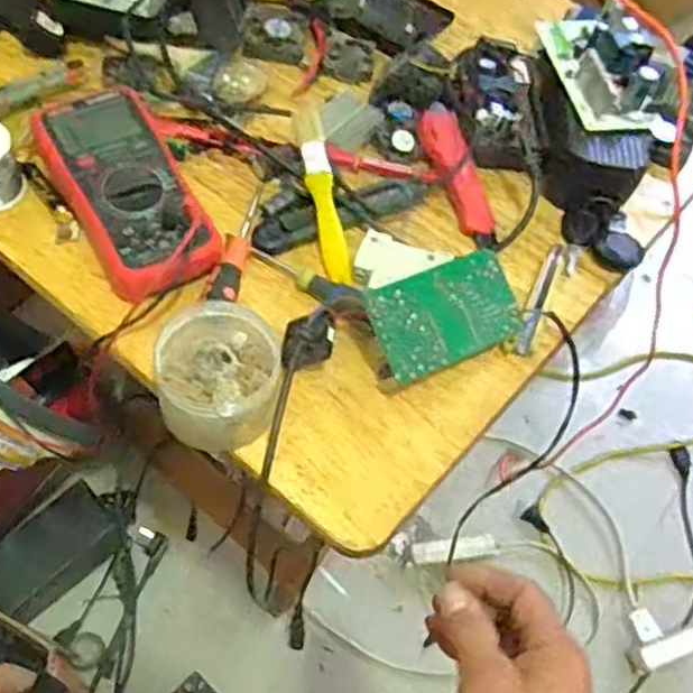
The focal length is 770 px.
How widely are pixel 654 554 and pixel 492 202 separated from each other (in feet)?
2.284

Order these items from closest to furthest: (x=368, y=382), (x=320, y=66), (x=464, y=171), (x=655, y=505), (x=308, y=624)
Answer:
(x=368, y=382) < (x=464, y=171) < (x=320, y=66) < (x=308, y=624) < (x=655, y=505)

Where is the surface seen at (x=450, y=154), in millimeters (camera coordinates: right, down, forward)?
(87, -165, 683)

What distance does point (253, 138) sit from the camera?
2.268ft

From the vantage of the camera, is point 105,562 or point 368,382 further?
point 105,562

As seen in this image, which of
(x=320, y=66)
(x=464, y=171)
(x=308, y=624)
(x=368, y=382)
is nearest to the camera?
(x=368, y=382)

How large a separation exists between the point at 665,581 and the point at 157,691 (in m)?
0.720

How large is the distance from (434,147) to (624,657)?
73.2 centimetres

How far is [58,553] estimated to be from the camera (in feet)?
3.152

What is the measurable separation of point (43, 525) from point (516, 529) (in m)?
0.647

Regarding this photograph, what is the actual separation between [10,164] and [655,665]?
0.949 m

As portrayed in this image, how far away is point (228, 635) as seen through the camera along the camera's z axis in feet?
3.118

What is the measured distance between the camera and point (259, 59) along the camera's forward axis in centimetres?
75.3

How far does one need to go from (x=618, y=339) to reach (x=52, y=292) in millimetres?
1007

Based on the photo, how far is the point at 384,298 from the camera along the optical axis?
0.554 meters

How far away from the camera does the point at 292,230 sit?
0.631m

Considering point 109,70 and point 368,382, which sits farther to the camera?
point 109,70

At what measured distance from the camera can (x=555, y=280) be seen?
645 mm

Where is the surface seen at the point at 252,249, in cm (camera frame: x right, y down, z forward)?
(-7.7, -7.7, 61.6)

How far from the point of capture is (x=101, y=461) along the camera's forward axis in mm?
981

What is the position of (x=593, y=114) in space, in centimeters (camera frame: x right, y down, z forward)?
(20.4, -19.2, 67.0)

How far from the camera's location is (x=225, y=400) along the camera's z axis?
508 mm

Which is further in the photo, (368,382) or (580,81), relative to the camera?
(580,81)
